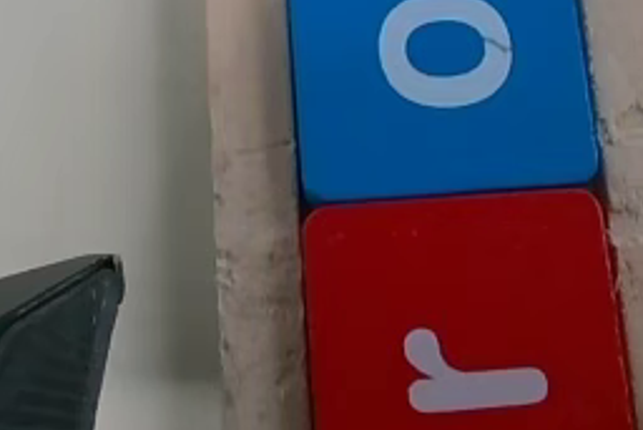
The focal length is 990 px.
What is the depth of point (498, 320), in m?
0.10
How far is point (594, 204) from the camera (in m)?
0.10
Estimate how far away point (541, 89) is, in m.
0.10
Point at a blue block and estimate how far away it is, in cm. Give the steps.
Pixel: (440, 64)
Edges: (295, 70), (583, 49)
Size in pixels = sqrt((583 - 295)^2 + (70 - 49)^2) = 289 px
Real size ≈ 3.0 cm
Depth = focal length * real size / size in pixels = 990 * 3.0 / 289 = 10.3 cm
